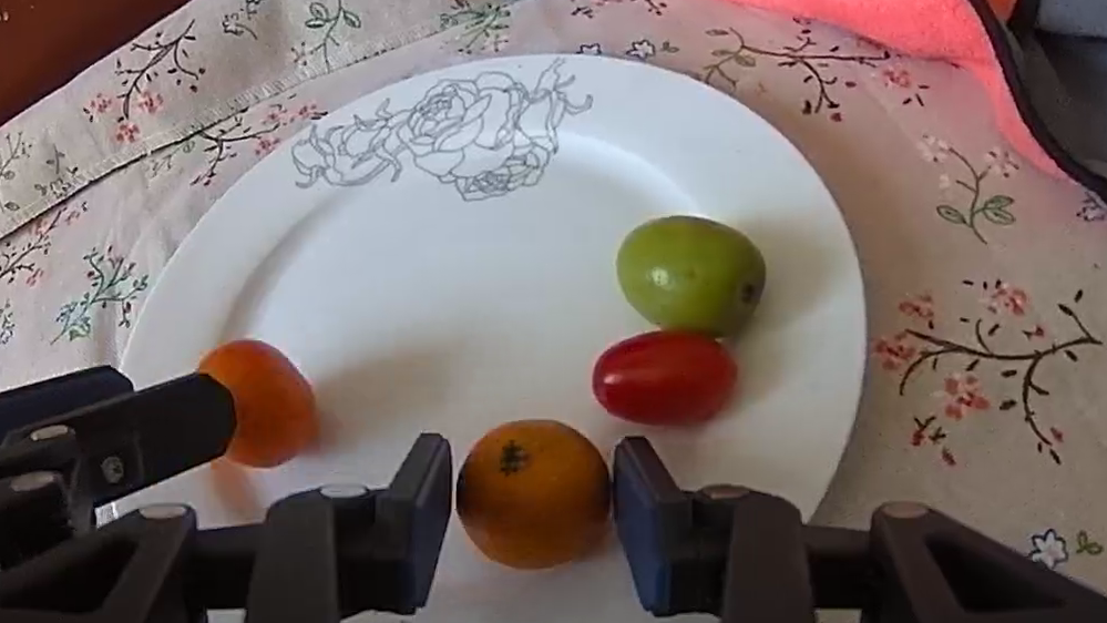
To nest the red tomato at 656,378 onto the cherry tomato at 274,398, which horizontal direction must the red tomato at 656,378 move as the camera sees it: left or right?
left
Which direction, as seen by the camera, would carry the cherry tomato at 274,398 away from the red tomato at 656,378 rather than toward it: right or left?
left
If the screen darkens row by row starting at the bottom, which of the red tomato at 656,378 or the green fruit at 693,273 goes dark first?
the red tomato
